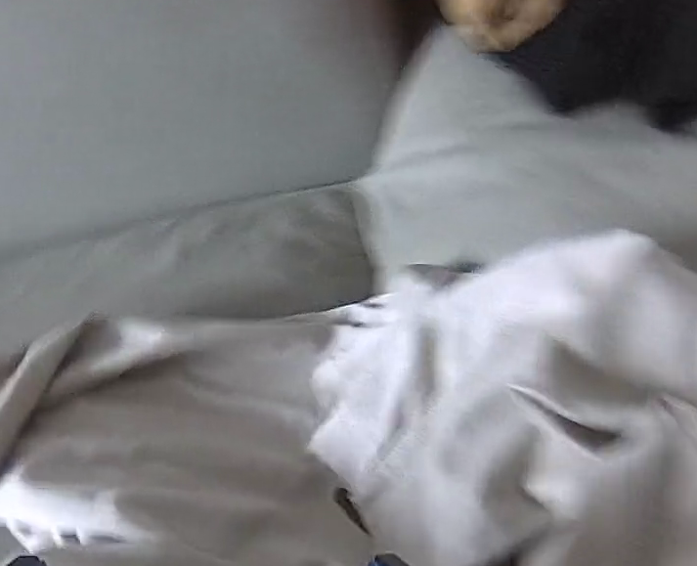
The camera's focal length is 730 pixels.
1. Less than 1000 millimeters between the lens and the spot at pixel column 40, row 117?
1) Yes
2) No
1
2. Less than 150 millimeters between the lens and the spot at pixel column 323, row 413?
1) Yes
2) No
2
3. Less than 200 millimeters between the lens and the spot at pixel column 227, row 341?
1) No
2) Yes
1
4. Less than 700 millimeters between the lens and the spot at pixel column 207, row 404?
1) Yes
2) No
1
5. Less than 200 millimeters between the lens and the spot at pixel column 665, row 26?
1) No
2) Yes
1
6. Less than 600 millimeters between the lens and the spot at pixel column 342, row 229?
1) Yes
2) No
1
